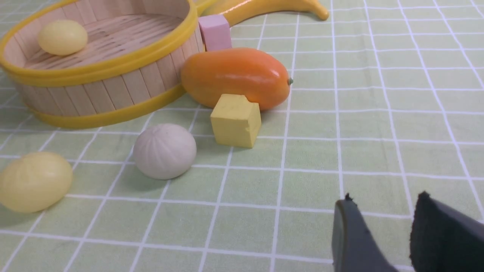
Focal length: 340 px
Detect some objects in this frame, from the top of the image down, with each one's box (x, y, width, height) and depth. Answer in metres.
1. yellow wooden basket: [0, 0, 215, 129], 0.319 m
2. pink block: [199, 14, 33, 37], 0.416 m
3. yellow potato: [37, 20, 51, 36], 0.394 m
4. orange papaya: [180, 48, 113, 63], 0.306 m
5. yellow cube block: [210, 94, 51, 54], 0.287 m
6. yellow potato: [0, 152, 73, 61], 0.260 m

